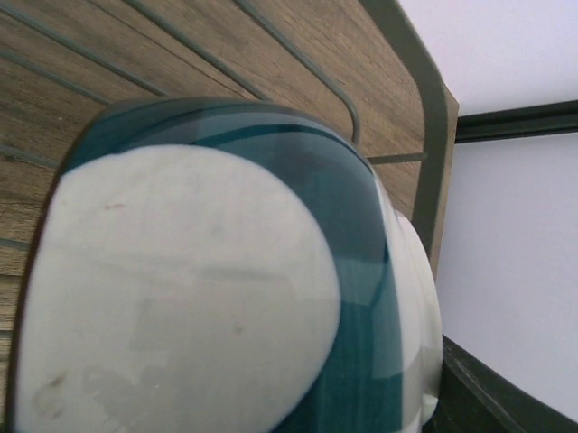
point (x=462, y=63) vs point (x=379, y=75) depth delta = 6.9 centimeters
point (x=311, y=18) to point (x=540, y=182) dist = 36.3 centimeters
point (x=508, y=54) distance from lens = 36.3 centimeters
